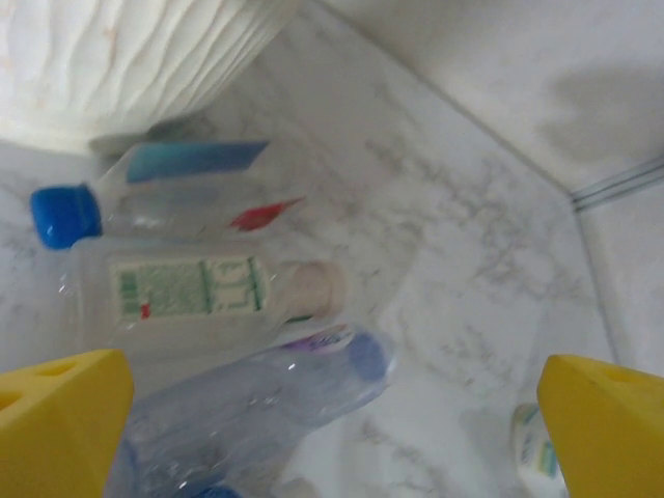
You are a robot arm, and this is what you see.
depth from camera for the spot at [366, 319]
0.339 meters.
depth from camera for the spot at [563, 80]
0.559 meters.
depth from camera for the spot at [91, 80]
0.178 meters.
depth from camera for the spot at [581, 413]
0.080 meters.
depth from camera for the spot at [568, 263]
0.670 meters.
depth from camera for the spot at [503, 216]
0.573 meters.
